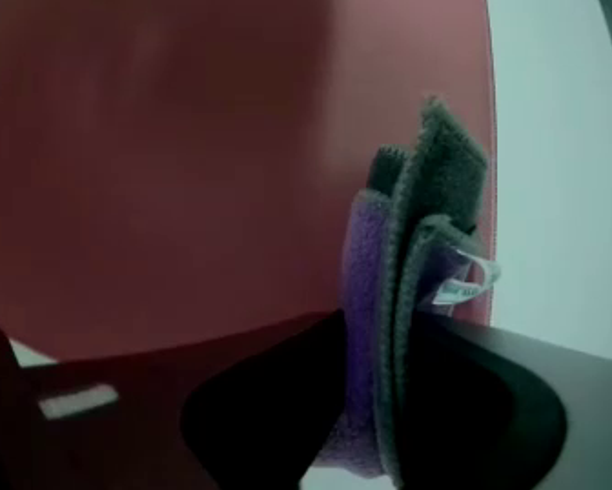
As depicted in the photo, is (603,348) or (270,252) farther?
(603,348)

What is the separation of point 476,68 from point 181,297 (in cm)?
21.4

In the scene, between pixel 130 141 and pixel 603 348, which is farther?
pixel 603 348

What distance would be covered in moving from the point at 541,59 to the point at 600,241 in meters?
0.16

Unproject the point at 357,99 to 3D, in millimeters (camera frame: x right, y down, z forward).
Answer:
(25, -76, 128)

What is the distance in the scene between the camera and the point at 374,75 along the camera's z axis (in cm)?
12.7

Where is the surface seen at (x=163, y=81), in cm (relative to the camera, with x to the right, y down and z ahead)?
(-7.8, -7.8, 12.3)

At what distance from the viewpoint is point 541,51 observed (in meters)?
0.13

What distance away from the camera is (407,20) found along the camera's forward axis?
4.89 inches

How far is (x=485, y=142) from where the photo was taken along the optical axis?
133mm

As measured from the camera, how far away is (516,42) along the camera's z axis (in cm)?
12.8

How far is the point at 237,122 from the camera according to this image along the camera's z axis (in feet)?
0.42

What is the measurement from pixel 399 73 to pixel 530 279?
157mm

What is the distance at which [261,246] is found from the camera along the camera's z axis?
13.3cm

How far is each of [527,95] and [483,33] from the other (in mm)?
56

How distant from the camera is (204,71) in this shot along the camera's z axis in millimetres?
124
